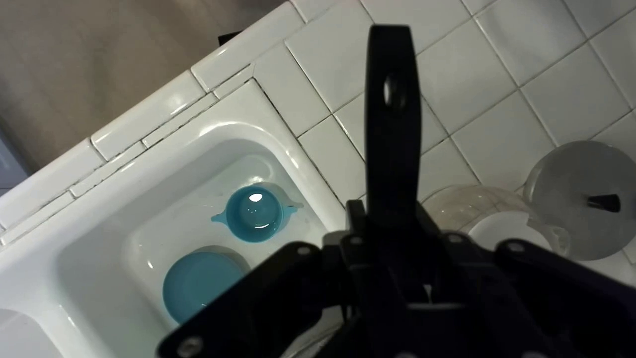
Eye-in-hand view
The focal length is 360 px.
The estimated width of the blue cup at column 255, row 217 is one hundred millimetres.
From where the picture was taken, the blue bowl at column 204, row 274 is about six hundred sixty-four millimetres away.
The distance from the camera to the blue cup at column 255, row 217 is six hundred forty-four millimetres.
